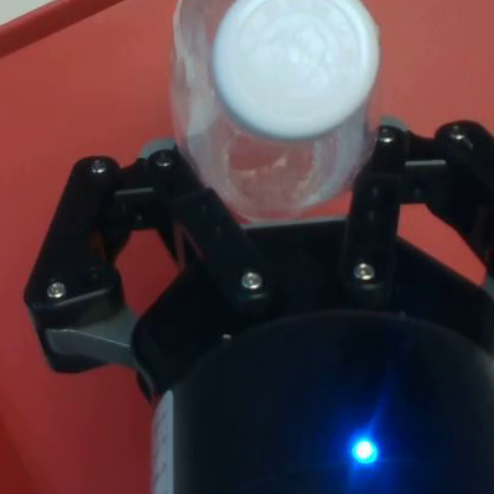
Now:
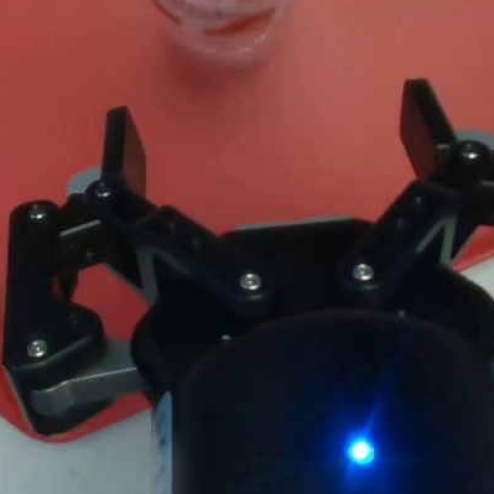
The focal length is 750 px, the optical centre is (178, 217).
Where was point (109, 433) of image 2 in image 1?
out of view
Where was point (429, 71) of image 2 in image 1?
hidden
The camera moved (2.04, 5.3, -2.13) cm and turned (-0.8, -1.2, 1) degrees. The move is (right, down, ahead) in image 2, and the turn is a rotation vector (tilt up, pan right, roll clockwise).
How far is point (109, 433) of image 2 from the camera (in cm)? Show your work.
Match in image 1: out of view, so can't triangulate
Estimated depth ≈ 40.7 cm
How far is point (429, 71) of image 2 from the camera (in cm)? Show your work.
Match in image 1: hidden, so can't triangulate
Estimated depth ≈ 38.3 cm
